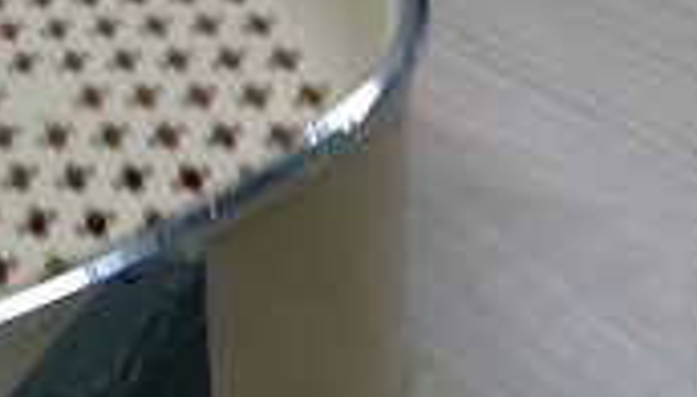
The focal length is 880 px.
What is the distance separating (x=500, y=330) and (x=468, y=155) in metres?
0.07

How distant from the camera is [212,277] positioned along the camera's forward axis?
0.434 feet

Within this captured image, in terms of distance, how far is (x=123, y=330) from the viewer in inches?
3.18

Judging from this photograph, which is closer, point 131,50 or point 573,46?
point 131,50

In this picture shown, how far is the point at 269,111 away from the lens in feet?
0.56

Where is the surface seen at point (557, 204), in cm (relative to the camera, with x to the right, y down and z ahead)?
(6.6, 0.2, 27.5)

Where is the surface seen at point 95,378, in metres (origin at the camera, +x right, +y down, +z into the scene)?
(-0.021, 0.015, 0.072)

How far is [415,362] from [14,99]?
12.7 cm

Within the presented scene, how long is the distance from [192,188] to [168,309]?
0.09 metres

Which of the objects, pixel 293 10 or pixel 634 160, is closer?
pixel 293 10

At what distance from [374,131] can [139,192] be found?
0.165ft

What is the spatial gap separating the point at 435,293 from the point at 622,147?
82 millimetres

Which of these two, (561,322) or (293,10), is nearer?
(293,10)

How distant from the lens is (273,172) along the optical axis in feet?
0.41

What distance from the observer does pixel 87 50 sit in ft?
0.62

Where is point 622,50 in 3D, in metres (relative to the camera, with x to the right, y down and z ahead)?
(0.098, -0.053, 0.314)

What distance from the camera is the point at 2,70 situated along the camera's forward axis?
0.619ft

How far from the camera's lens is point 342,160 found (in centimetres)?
13.5

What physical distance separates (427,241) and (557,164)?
5.1cm

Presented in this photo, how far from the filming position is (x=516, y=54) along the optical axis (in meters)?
0.32

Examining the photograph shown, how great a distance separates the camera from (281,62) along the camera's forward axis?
184 millimetres

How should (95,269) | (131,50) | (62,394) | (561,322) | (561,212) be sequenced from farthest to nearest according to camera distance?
(561,212)
(561,322)
(131,50)
(95,269)
(62,394)

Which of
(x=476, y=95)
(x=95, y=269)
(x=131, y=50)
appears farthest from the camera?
(x=476, y=95)
